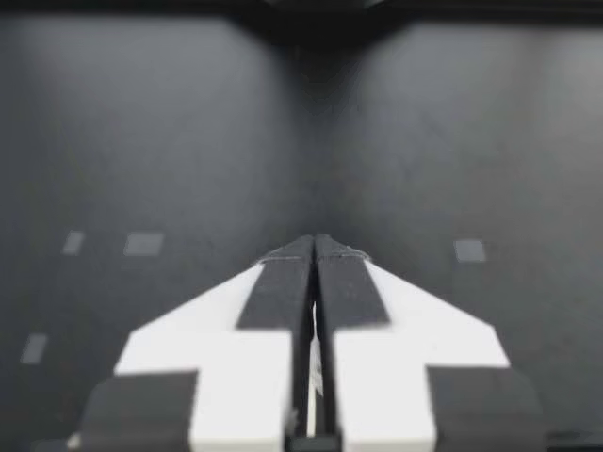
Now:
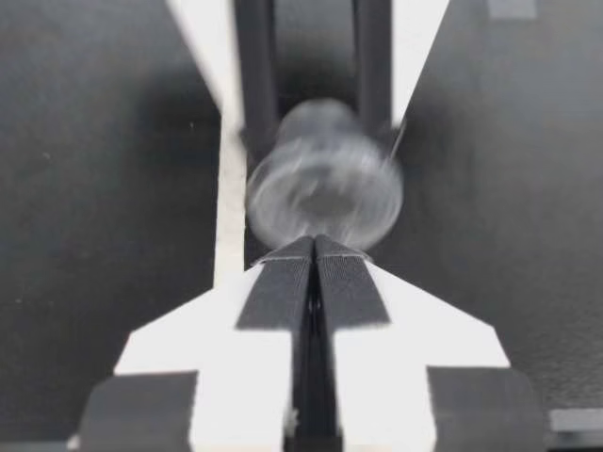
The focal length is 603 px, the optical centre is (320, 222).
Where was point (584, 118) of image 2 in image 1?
[517, 318]
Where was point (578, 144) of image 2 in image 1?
[514, 334]
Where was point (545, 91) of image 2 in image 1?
[492, 303]
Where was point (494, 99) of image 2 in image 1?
[462, 308]
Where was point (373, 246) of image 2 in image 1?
hidden
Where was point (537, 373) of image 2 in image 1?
out of view
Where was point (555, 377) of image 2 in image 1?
out of view
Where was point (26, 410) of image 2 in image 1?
out of view
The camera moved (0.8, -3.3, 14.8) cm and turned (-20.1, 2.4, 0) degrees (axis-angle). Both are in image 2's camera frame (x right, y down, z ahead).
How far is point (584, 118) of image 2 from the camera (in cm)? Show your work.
In image 1: (517, 318)
Lens distortion: small
Without the rotation = (517, 318) rotated by (20.1, -2.4, 0) degrees = (490, 104)
Parallax in x = 490 - 584 = -94 px
Pixels from centre = 490 - 320 = 170 px
Depth = (focal length · move right - pixels from centre · move ahead) / parallax = (603 · 0.8 - 170 · 14.8) / (-94) = (482.4 - 2516) / (-94) = -2033.6 / (-94) = 21.6 cm
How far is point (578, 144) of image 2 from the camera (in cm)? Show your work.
In image 1: (514, 334)
Lens distortion: small
Without the rotation = (514, 334) rotated by (20.1, -2.4, 0) degrees = (486, 120)
Parallax in x = 486 - 578 = -92 px
Pixels from centre = 486 - 320 = 166 px
Depth = (focal length · move right - pixels from centre · move ahead) / parallax = (603 · 0.8 - 166 · 14.8) / (-92) = (482.4 - 2456.8) / (-92) = -1974.4 / (-92) = 21.5 cm
